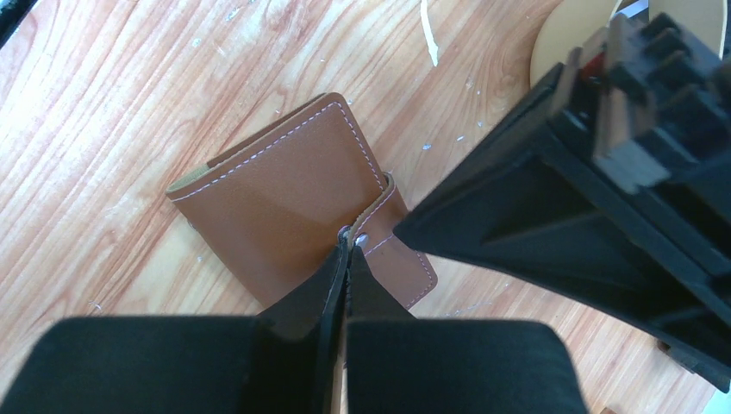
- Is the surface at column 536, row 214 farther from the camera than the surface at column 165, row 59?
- nope
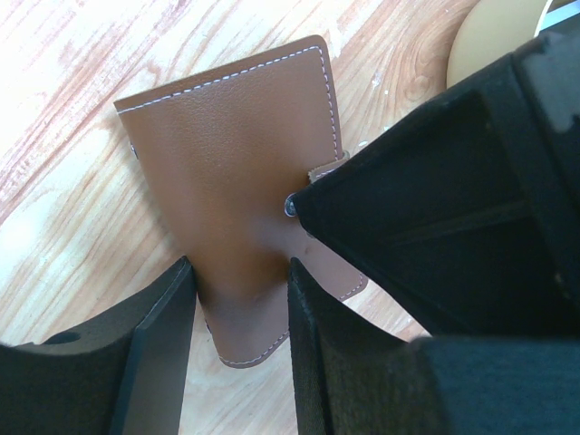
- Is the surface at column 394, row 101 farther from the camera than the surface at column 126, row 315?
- yep
